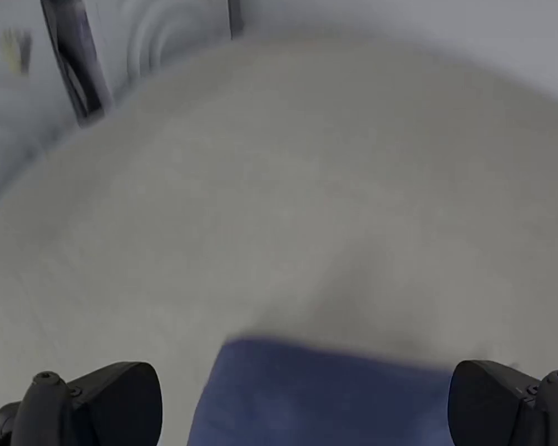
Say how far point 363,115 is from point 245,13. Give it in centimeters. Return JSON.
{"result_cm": 92.6}
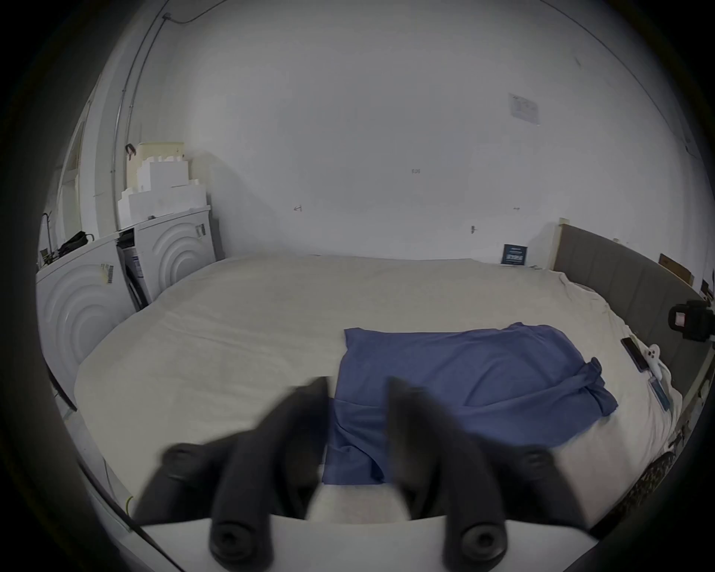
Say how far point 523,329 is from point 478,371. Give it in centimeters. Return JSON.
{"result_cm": 21.8}
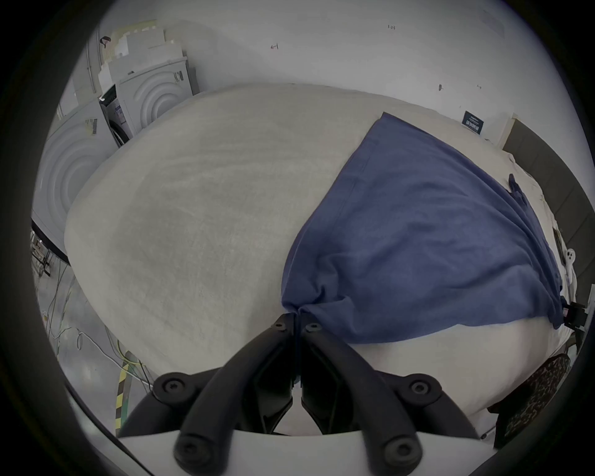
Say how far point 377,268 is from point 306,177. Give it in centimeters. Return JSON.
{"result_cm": 12.6}
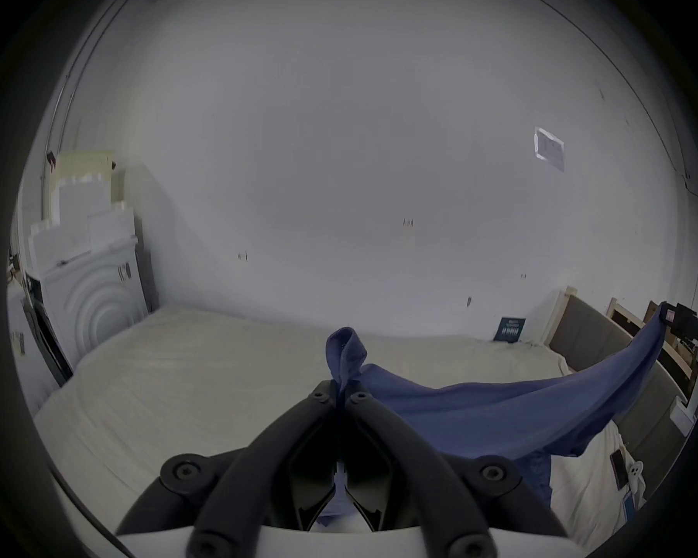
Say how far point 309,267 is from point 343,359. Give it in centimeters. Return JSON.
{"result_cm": 75.0}
